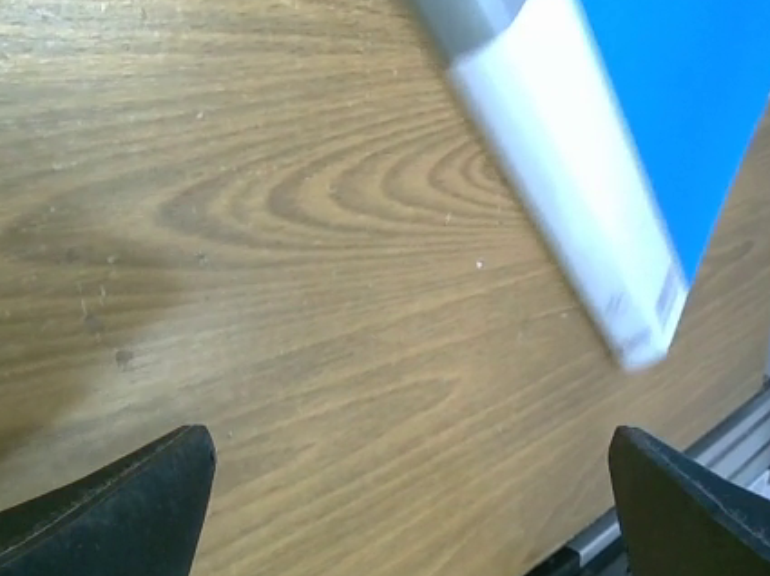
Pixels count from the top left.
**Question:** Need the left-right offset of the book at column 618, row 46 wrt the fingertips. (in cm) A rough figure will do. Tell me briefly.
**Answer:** Looks like 8 cm to the right.

